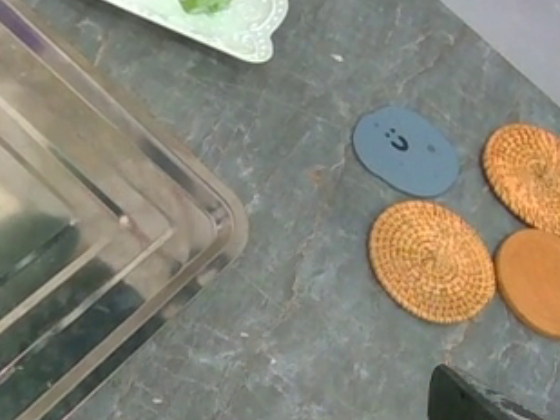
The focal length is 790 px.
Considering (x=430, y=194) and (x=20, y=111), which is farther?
(x=430, y=194)

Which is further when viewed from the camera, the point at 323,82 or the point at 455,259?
the point at 323,82

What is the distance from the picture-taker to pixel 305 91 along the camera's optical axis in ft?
2.02

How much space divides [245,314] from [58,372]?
0.12 m

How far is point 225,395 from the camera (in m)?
0.46

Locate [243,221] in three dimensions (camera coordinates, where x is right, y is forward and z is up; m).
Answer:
(-0.025, 0.517, -0.009)

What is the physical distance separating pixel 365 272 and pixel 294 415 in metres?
0.12

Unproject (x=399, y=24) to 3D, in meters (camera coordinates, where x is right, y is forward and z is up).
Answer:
(0.100, 0.702, 0.157)

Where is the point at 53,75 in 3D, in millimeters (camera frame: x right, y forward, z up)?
(-155, 533, 91)

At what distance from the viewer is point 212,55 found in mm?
601

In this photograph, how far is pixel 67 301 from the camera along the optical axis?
17.70 inches

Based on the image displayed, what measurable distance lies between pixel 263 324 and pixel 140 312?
0.08 metres

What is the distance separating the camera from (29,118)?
1.661 ft

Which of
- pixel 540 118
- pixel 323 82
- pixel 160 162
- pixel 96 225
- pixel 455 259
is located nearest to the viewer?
pixel 96 225

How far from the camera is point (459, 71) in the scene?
0.70 m

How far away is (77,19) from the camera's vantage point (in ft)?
1.87

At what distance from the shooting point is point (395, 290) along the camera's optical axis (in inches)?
21.35

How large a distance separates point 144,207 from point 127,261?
0.04 meters

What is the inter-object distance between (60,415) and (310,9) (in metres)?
0.41

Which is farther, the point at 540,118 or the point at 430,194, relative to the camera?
the point at 540,118

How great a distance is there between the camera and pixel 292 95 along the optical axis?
61.0 centimetres

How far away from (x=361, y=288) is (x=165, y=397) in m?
0.16

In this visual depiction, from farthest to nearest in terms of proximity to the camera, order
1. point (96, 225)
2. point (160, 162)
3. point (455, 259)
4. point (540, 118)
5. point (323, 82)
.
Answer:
point (540, 118) > point (323, 82) > point (455, 259) > point (160, 162) > point (96, 225)
